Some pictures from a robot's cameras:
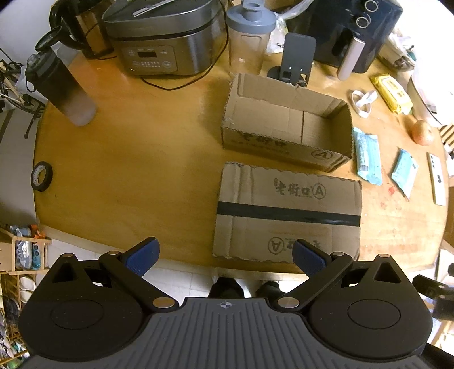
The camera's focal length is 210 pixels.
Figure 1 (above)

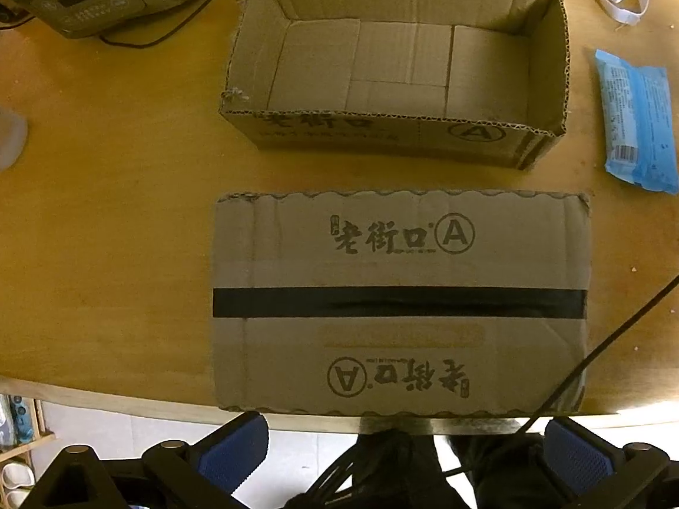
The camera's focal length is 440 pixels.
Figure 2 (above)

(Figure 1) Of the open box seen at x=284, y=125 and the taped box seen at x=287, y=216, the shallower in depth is the taped box.
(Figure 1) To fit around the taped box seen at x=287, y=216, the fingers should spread 12.4 cm.
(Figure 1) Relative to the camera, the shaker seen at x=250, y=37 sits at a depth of 29.2 cm.
